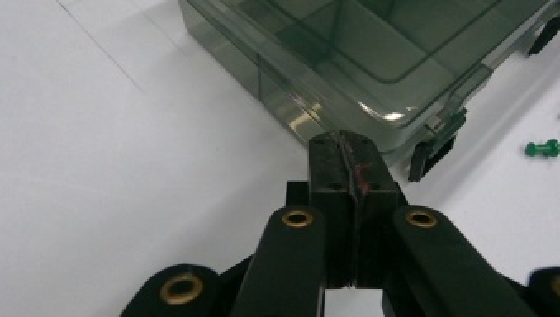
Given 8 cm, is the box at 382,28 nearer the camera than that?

nope

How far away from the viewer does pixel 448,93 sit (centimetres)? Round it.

13

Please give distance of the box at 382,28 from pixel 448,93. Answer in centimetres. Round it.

4

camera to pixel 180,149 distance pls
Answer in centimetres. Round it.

16

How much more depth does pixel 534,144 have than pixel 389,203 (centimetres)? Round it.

9

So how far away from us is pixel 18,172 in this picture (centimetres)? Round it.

15

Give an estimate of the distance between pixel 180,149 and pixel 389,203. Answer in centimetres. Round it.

11

